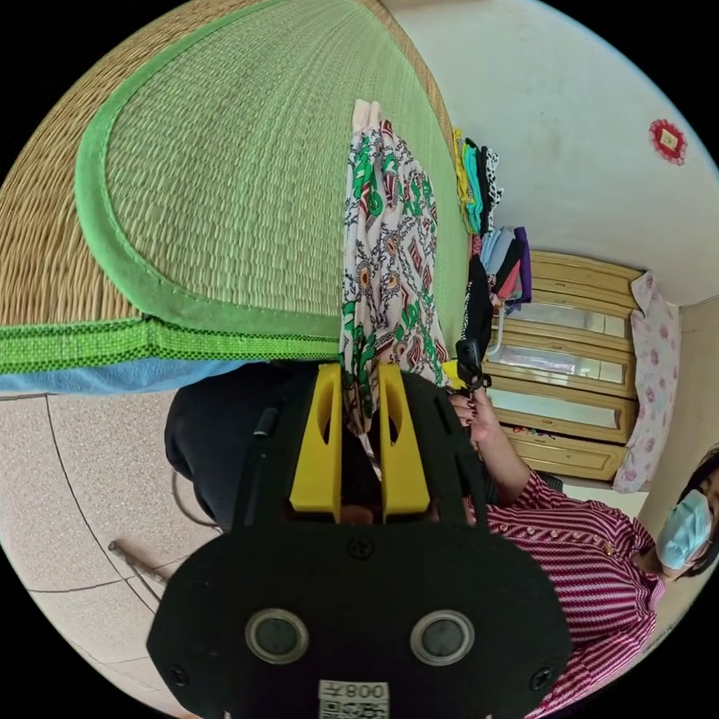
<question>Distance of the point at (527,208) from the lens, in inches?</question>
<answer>46.2 inches</answer>
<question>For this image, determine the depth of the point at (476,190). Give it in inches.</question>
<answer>30.5 inches</answer>
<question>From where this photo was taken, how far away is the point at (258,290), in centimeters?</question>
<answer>13.0 centimeters</answer>
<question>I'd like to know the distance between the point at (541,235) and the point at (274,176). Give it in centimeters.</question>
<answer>223.7 centimeters</answer>
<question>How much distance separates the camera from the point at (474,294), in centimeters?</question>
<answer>124.9 centimeters</answer>
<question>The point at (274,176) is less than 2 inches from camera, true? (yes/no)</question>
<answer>No</answer>
